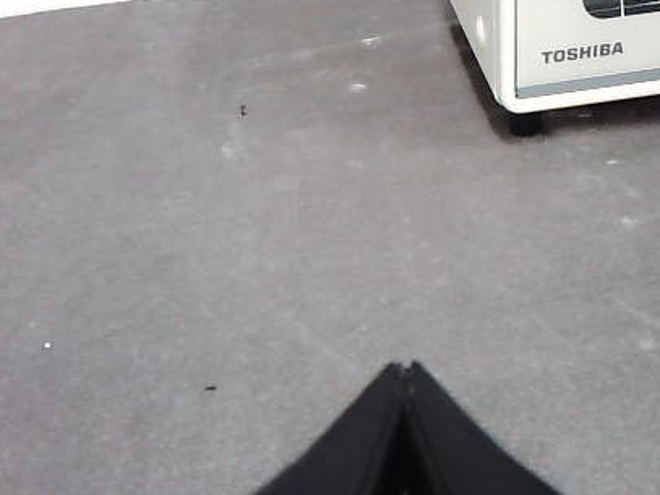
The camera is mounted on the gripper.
Roughly how far is point column 628, row 224 from point column 578, row 219 in the actual scene? Use millimeters. Answer in JSON.
Answer: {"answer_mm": 22}
Please report the distance between the lens and point column 628, row 224. Use millimeters. Answer in JSON.
Answer: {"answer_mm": 324}
Point column 578, row 219 closer than 570 mm to the lens? Answer in JSON.
Answer: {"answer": true}
In this image, which is closer: point column 222, row 352 or point column 282, row 458? Answer in JSON.
Answer: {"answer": "point column 282, row 458"}
Give an estimate of the distance between point column 15, row 367 and point column 282, row 458. Use millimeters. Answer in JSON.
Answer: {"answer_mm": 124}
